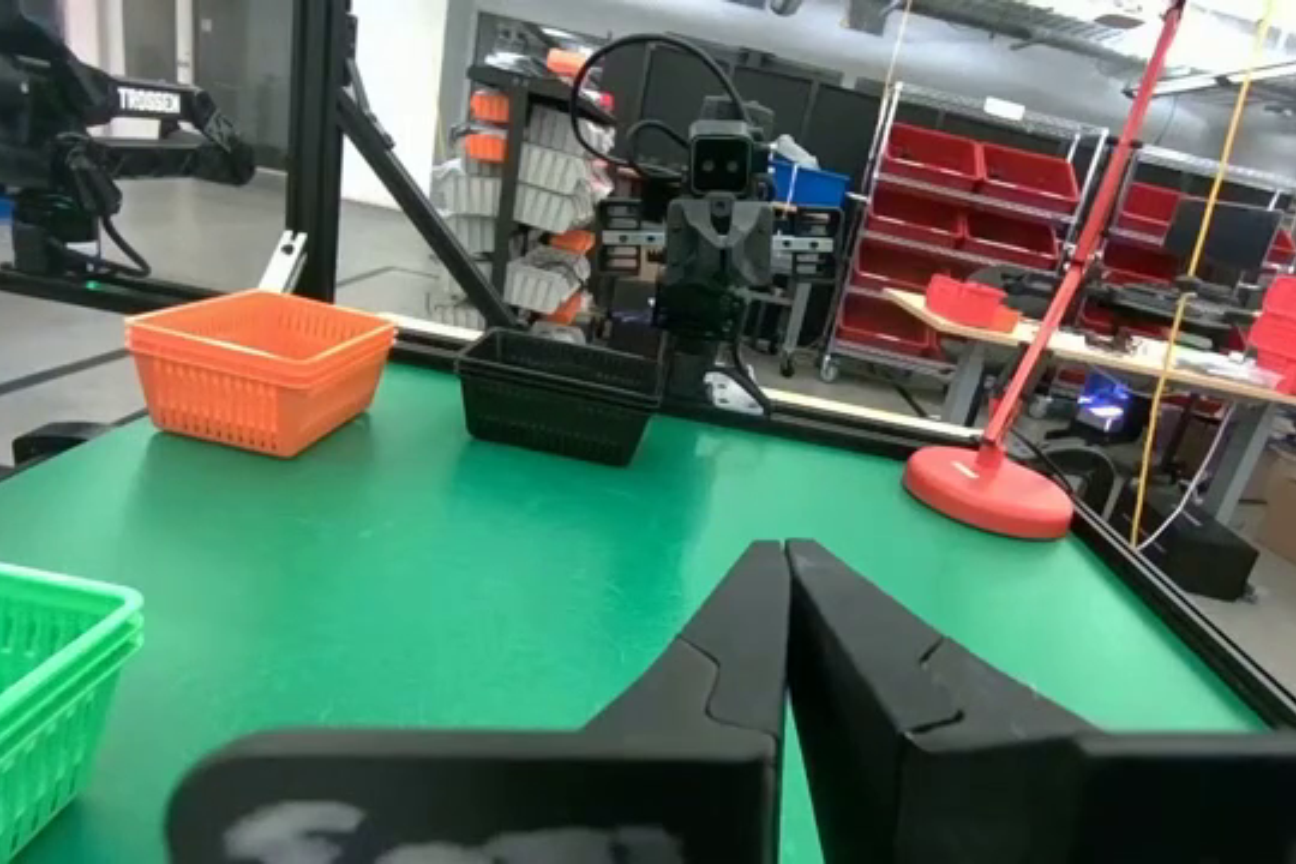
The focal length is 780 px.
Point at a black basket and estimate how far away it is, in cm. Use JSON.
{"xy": [560, 397], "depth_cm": 56.2}
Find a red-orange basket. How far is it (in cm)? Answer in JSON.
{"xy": [260, 361], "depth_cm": 45.0}
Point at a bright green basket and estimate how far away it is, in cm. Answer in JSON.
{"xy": [37, 632], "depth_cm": 22.7}
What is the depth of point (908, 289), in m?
3.781
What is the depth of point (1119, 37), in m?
3.853
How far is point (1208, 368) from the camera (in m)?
2.332
